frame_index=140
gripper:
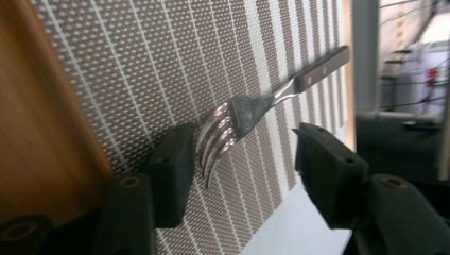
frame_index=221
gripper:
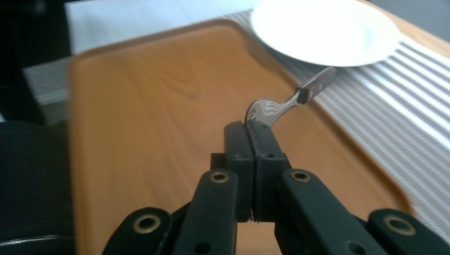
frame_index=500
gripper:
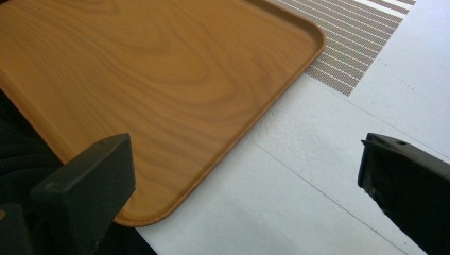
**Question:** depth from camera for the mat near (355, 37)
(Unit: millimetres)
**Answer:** 259

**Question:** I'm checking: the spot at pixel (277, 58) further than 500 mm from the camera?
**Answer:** no

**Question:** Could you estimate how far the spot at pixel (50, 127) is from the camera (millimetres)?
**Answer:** 200

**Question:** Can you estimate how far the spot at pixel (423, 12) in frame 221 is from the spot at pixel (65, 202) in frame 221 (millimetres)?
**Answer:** 636

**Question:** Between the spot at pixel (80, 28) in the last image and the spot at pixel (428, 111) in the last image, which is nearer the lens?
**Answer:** spot at pixel (428, 111) in the last image

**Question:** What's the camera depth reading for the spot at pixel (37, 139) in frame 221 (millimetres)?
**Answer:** 249

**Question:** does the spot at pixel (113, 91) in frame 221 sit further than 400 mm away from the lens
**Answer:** no

